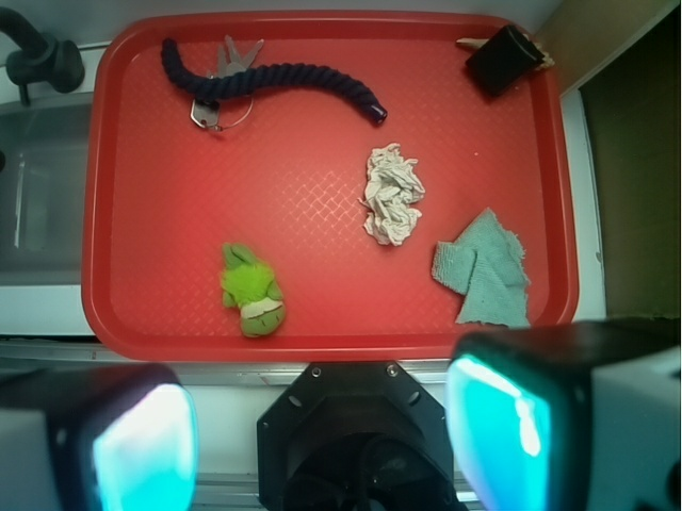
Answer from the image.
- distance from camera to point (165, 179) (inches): 11.5
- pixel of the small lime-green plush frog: (253, 291)
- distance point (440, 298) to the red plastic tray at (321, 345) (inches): 4.1
